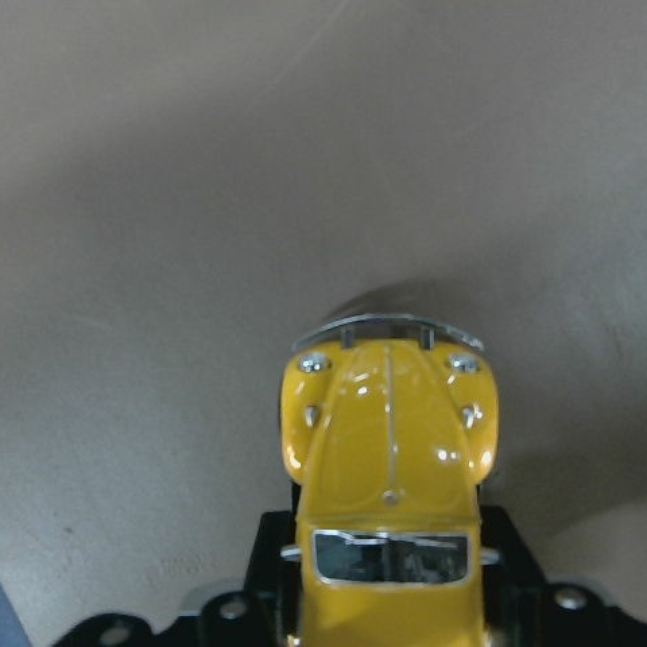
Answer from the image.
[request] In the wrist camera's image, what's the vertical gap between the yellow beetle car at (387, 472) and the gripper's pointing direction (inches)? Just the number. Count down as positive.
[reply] -1.3
